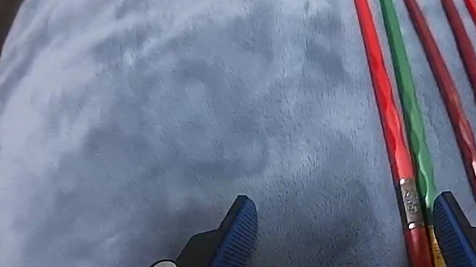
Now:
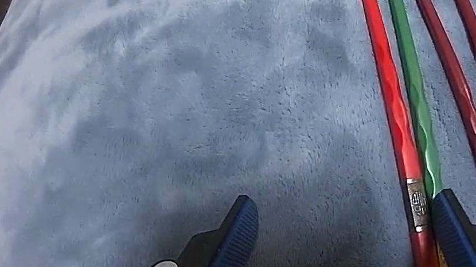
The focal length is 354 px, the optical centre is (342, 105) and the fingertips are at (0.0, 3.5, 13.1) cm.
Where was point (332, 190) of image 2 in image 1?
[330, 190]
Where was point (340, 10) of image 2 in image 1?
[337, 23]
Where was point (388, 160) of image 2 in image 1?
[382, 162]
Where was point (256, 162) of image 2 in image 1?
[259, 165]
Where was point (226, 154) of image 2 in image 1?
[231, 159]
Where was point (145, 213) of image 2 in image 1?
[155, 215]
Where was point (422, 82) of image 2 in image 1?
[415, 90]
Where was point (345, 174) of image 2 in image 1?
[342, 175]
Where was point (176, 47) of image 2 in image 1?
[183, 59]
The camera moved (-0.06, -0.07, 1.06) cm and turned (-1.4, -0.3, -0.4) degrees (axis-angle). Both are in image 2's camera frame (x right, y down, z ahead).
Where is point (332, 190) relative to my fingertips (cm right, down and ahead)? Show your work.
Same point in image 1: (330, 190)
Lens distortion: small
Corrected for the turn = (330, 190) rotated by (1.4, 0.3, 0.4) degrees = (331, 181)
Shift in y = 181 - 190 = -9 px, too small to triangulate
Estimated depth ≈ 12.7 cm
Right of the camera = (x - centre x) · depth / focal length = (332 - 342) · 12.7 / 354 = -0.4 cm
Down from the camera = (y - centre y) · depth / focal length = (190 - 105) · 12.7 / 354 = 3.0 cm
From the fingertips = (right, down, depth) - fingertips = (-0.4, 3.0, 12.7) - (0.0, 3.5, 13.1) = (-0.4, -0.5, -0.4) cm
Between the fingers? yes
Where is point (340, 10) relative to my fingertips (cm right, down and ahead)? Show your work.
Same point in image 1: (337, 23)
Lens distortion: small
Corrected for the turn = (337, 23) rotated by (1.4, 0.3, 0.4) degrees = (339, 14)
Shift in y = 14 - 10 = 4 px, too small to triangulate
Estimated depth ≈ 16.1 cm
Right of the camera ≈ -0.1 cm
Down from the camera ≈ -4.5 cm
From the fingertips = (right, down, depth) - fingertips = (-0.1, -4.5, 16.1) - (0.0, 3.5, 13.1) = (-0.1, -8.0, 3.0) cm
Between the fingers? no
